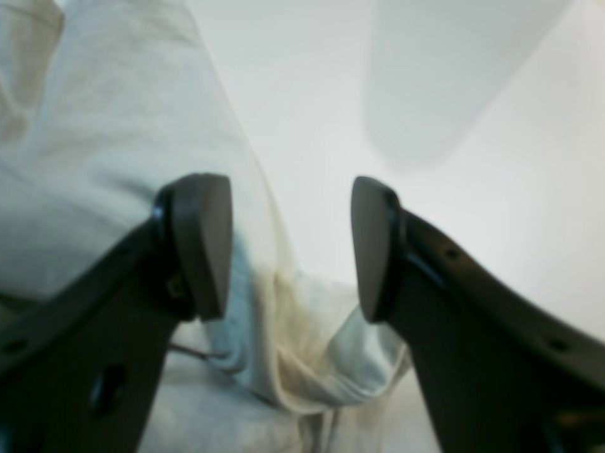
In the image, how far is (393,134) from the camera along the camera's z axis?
8.62 inches

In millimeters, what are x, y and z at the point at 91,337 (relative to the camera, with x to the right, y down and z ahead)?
(-39, 21, 62)

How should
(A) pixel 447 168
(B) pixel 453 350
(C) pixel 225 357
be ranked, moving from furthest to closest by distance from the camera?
(A) pixel 447 168 → (C) pixel 225 357 → (B) pixel 453 350

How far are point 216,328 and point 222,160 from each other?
0.286 ft

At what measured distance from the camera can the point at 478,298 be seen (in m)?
0.065

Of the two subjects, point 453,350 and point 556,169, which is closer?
point 453,350

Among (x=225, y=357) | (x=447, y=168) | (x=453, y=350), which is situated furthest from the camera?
(x=447, y=168)

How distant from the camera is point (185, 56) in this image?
192 mm

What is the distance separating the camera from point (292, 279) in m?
0.183

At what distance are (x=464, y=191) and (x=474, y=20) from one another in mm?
134

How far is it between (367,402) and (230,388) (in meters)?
0.071

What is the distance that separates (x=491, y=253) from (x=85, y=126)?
244 mm

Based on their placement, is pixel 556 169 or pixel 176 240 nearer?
pixel 176 240

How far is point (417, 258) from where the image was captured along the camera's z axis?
0.081 metres

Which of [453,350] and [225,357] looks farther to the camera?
[225,357]

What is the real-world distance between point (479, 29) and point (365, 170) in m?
0.150

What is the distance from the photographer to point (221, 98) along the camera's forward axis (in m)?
0.193

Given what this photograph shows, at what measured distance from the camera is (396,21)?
236mm

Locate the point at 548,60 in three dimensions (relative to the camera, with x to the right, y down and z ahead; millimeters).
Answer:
(189, -127, 270)

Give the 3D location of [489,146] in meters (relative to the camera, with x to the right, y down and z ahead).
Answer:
(0.126, -0.054, 0.238)

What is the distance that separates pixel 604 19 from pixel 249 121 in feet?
1.070

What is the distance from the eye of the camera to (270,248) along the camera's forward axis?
0.593ft

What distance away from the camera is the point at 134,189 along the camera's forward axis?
0.165m
